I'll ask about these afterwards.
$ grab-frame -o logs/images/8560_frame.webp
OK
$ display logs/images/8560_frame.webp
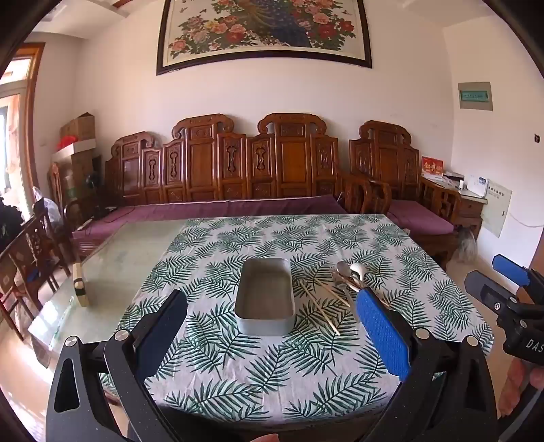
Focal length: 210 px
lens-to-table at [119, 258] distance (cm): 64.1
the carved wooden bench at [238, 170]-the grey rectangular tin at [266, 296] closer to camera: grey rectangular tin
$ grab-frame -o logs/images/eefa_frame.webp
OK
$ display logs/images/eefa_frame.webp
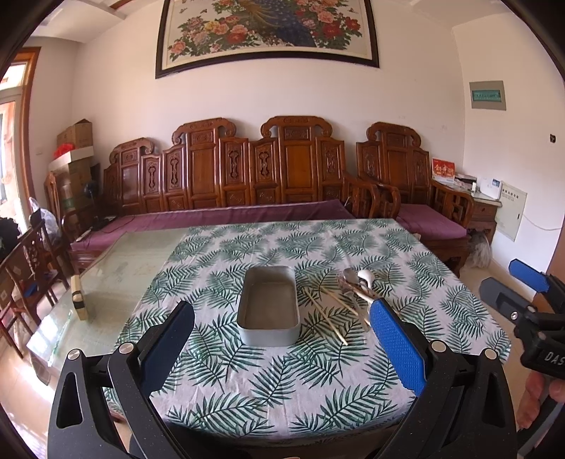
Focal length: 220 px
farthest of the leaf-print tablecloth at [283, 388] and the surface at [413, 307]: surface at [413, 307]
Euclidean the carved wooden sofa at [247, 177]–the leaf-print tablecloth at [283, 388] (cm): 143.1
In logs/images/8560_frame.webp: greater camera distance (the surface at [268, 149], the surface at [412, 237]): surface at [268, 149]
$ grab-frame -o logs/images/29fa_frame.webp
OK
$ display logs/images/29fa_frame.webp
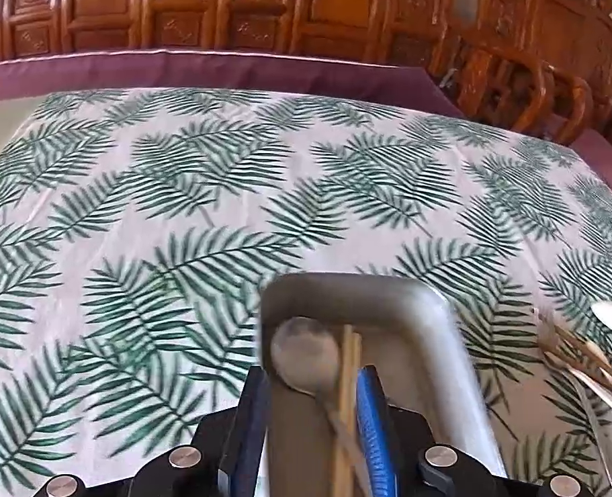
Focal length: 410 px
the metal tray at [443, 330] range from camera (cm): 25.4
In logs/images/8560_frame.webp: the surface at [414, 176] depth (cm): 150.0
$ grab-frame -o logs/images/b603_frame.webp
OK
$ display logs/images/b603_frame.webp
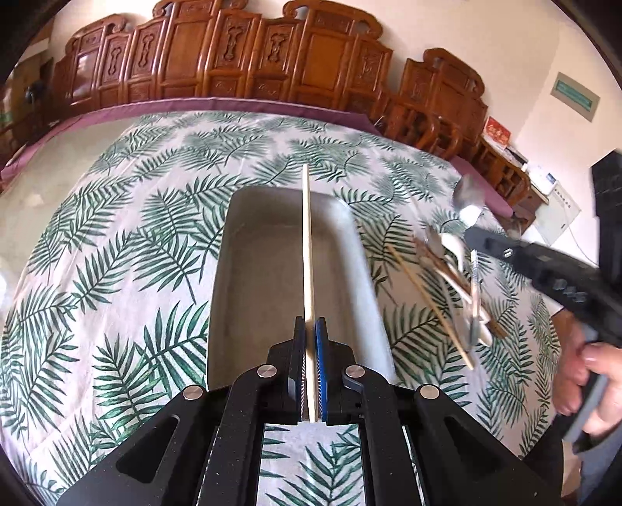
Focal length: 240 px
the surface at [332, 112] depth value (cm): 99.1
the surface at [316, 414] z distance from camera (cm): 10.5
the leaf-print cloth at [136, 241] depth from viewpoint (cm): 21.7
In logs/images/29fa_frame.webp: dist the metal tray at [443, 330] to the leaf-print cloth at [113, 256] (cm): 25.7
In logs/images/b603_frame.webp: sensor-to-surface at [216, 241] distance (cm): 24.6
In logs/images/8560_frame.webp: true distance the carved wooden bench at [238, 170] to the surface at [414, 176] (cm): 152.8
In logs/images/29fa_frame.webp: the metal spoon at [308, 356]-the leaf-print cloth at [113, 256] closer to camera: metal spoon
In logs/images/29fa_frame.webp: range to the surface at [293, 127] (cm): 51.8
